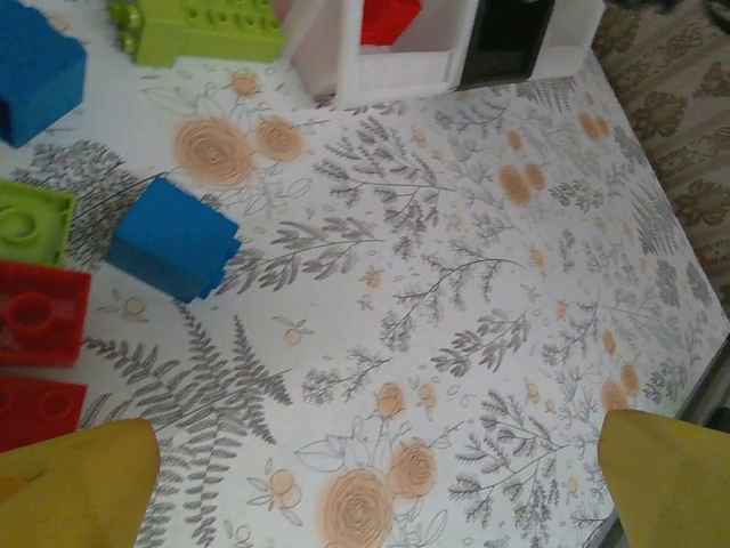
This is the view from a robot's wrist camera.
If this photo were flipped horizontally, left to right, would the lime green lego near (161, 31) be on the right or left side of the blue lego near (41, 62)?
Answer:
left
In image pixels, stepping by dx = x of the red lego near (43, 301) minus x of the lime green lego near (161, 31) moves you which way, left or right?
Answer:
left
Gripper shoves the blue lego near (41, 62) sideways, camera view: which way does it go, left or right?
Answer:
left
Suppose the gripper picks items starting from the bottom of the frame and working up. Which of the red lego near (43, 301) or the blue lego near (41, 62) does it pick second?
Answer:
the blue lego
